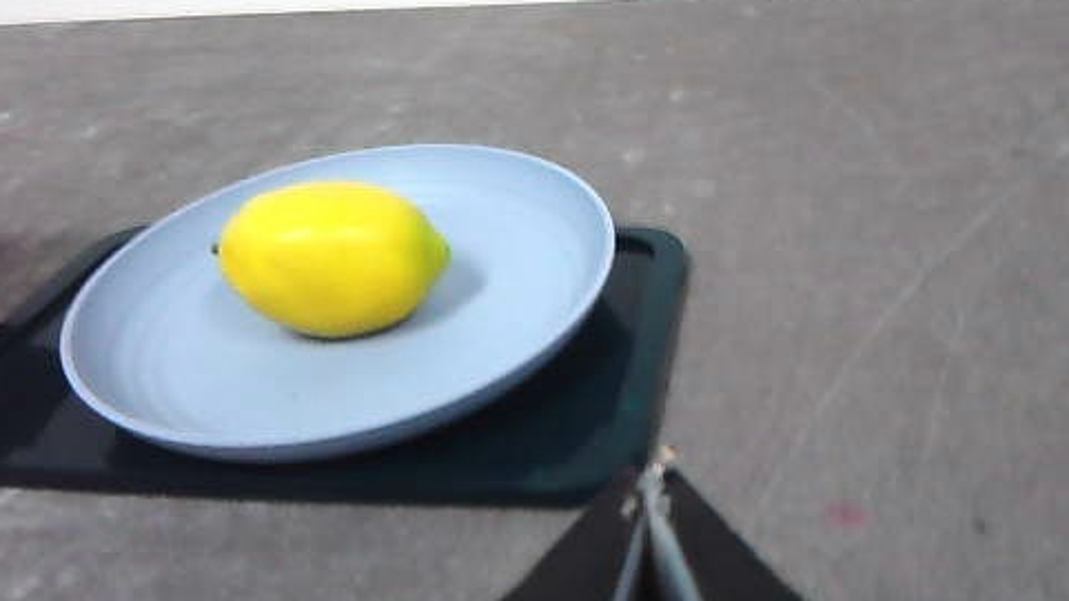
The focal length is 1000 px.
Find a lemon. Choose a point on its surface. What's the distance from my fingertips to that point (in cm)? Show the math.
Where the fingertips would meet: pixel (655, 540), depth ≈ 12.3 cm
Lemon: pixel (336, 258), depth ≈ 34.3 cm
Ahead = object depth - fingertip depth = 34.3 - 12.3 = 22.0 cm
Right of the fingertips ≈ -10.8 cm
Down from the fingertips ≈ -4.4 cm
Total distance = sqrt(ahead^2 + right^2 + down^2) = sqrt(22.0^2 + (-10.8)^2 + (-4.4)^2) = 24.9 cm
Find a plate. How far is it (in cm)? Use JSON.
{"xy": [522, 307], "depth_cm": 37.5}
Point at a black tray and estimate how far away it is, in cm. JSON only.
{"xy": [566, 415], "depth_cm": 32.8}
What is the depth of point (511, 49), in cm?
66.1
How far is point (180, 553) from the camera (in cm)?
29.7
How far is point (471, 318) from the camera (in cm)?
37.5
